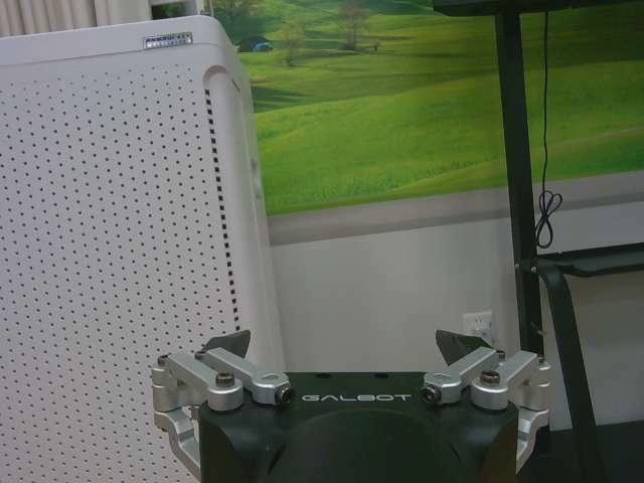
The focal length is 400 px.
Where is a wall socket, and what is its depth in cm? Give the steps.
Location: (477, 324)
Edge pixels: (463, 328), (491, 328)
Size in the image = 491 - 463 = 28 px
Real size ≈ 7.7 cm
Distance from the camera = focal length * real size / size in the image = 400 * 7.7 / 28 = 110.0 cm
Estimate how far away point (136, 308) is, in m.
0.588
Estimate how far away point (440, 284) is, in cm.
111.6
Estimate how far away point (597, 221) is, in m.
1.094
